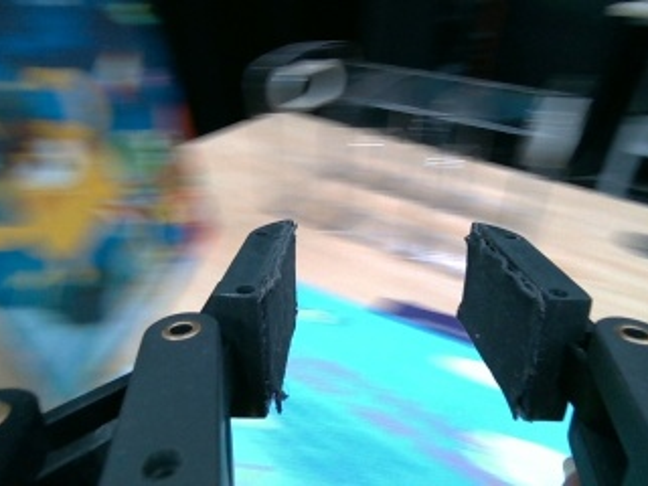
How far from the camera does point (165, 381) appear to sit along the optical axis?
0.06 meters

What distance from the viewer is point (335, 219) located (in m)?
0.44

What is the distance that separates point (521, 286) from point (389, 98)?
16.33 inches

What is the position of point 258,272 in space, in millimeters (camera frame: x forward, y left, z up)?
(82, 12, -5)

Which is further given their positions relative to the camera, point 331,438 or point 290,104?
point 290,104

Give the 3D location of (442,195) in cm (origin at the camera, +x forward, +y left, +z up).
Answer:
(48.4, -13.2, 5.3)

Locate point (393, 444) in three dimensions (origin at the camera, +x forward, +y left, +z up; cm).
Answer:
(19.5, -3.2, -9.1)

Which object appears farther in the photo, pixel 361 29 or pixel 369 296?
pixel 361 29

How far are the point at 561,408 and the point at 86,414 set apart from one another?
0.264 ft

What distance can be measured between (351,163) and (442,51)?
1621 mm

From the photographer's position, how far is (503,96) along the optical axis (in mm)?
398

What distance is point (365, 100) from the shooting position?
0.47 m

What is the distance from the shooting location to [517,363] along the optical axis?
80mm

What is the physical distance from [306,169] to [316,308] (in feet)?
0.82

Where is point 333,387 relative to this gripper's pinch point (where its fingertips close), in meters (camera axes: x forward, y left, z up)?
(0.116, 0.009, -0.067)

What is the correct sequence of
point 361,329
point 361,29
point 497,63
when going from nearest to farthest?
point 361,329 < point 361,29 < point 497,63

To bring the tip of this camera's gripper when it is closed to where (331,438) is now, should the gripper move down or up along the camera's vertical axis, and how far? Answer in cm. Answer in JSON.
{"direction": "down", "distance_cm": 8.2}

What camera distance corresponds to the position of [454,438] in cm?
19.3

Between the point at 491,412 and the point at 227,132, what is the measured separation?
0.55 metres

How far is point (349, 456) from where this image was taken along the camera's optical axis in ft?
0.64

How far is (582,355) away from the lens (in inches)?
2.77

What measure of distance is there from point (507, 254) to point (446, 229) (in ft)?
1.15

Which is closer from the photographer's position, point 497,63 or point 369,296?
point 369,296

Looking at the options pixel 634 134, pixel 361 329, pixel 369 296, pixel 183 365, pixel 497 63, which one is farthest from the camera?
pixel 497 63

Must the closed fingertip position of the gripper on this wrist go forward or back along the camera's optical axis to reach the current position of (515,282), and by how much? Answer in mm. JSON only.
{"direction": "back", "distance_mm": 31}

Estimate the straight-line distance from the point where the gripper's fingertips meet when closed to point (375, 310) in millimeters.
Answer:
171

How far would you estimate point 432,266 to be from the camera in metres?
0.38
